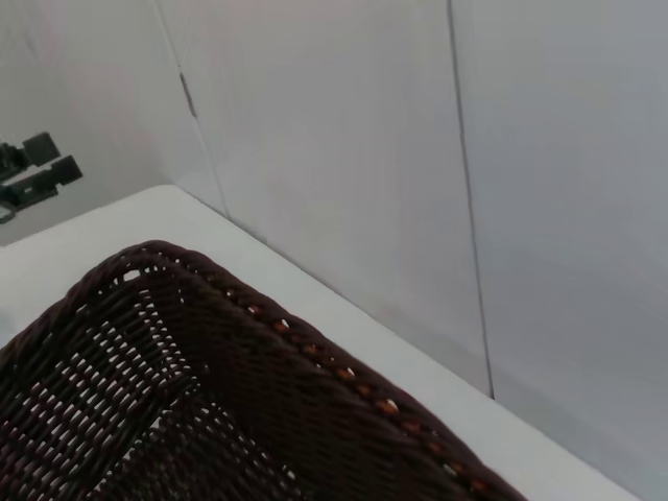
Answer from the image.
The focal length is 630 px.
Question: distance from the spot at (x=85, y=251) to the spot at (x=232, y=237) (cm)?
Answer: 19.7 cm or so.

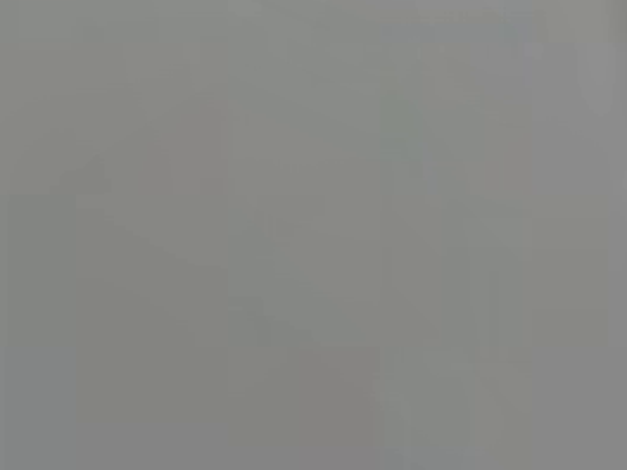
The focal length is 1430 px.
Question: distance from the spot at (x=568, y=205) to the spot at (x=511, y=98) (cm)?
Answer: 2.3 cm or so.

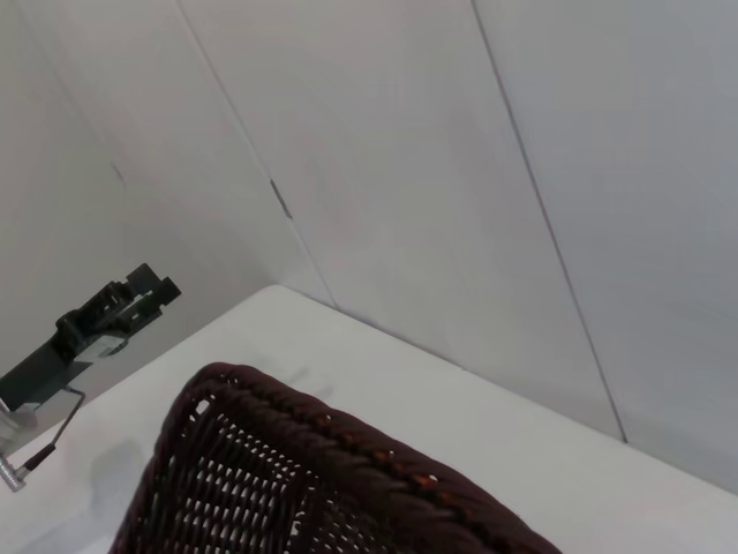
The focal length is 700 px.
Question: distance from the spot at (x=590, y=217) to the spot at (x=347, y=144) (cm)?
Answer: 24.1 cm or so.

